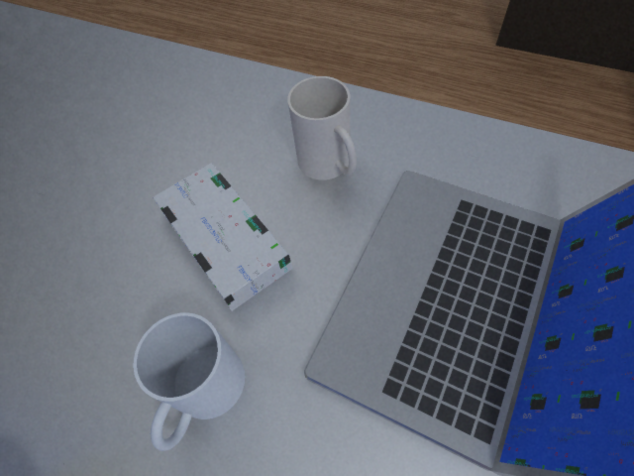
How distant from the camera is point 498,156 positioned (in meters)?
0.612

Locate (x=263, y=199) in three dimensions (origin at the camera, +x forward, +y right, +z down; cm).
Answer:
(60.2, -7.4, -5.2)

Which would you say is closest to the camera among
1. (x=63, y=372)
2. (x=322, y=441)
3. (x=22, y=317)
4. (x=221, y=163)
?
(x=322, y=441)

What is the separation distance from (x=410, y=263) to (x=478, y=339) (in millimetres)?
113

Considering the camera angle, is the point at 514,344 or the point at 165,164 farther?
the point at 165,164

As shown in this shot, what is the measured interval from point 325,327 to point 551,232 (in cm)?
29.6

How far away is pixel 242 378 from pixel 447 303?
9.42 inches

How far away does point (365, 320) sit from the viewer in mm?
493

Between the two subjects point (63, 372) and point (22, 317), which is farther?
point (22, 317)

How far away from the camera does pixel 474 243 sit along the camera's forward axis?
533 mm

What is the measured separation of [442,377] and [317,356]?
0.132 m

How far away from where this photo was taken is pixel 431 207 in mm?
563

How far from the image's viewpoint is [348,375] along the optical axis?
46.5 centimetres

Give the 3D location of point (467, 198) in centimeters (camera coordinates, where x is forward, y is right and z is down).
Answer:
(56.6, 19.2, -5.0)

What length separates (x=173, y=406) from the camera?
1.308ft

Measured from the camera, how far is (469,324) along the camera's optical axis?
1.582ft

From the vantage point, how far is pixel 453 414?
438mm
